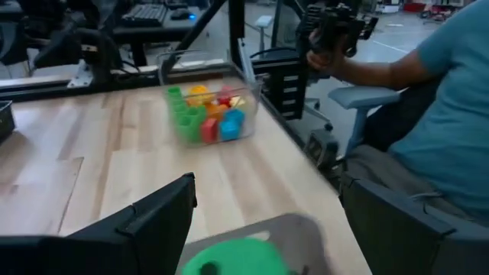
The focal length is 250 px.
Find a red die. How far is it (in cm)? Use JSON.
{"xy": [209, 125], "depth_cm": 45.1}
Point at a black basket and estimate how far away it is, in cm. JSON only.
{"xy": [8, 124], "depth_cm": 47.6}
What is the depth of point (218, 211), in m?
0.34
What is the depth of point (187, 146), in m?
0.46
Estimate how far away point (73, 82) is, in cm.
63.3
